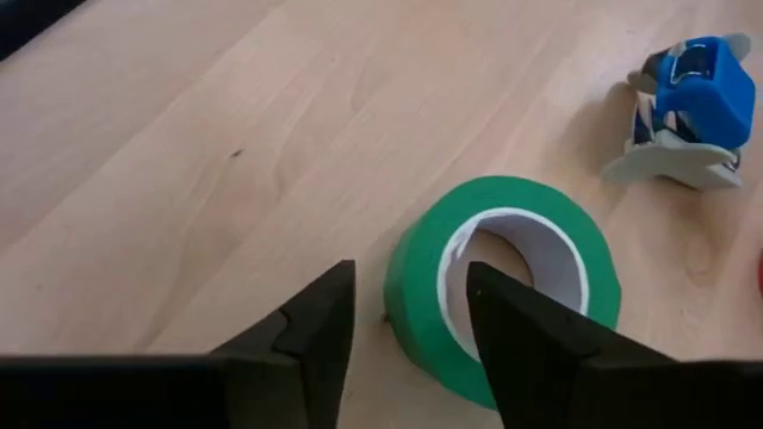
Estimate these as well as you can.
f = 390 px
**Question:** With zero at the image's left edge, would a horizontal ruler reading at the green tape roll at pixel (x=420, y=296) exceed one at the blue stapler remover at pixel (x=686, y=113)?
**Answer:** no

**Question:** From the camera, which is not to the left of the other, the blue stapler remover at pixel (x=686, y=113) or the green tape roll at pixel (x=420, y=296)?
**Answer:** the blue stapler remover

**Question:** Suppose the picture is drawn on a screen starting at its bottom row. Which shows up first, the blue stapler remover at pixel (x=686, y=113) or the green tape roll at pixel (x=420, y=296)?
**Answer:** the green tape roll

